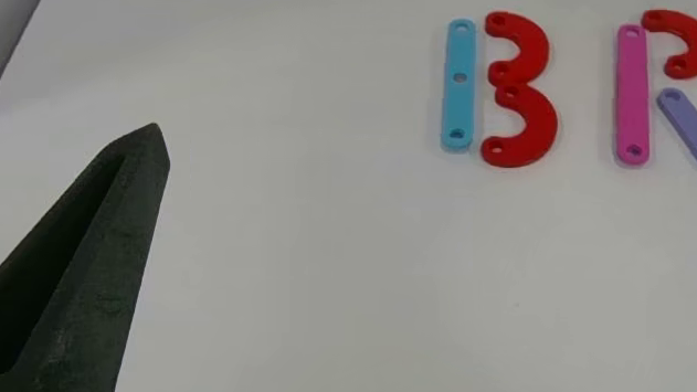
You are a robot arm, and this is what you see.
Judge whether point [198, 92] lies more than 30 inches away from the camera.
no
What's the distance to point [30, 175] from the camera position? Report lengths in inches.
That's 18.4 inches.
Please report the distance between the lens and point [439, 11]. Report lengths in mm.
Close to 522 millimetres.
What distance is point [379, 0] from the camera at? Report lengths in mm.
Estimated at 534 millimetres.
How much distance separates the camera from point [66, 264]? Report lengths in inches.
The camera is 3.6 inches from point [66, 264].
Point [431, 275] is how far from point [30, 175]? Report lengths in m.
Somewhere around 0.264 metres.
